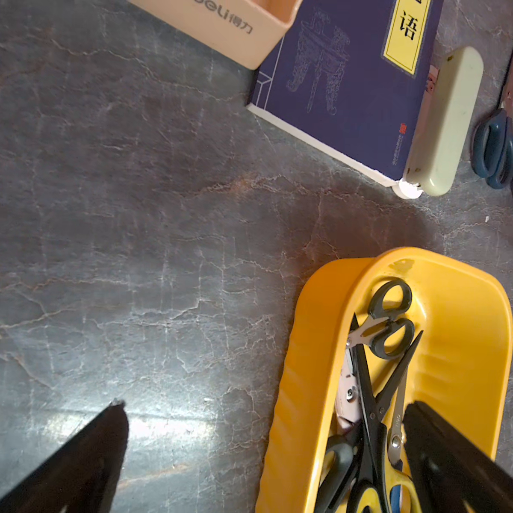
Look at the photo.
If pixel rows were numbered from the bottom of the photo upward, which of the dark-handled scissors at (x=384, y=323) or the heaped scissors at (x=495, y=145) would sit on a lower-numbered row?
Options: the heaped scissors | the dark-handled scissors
the dark-handled scissors
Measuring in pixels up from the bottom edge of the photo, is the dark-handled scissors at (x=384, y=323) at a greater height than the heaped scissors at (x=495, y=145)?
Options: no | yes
no
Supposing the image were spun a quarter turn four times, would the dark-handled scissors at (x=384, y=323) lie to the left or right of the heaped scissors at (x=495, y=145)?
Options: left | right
left
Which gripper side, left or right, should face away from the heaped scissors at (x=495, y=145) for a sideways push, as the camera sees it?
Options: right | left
left
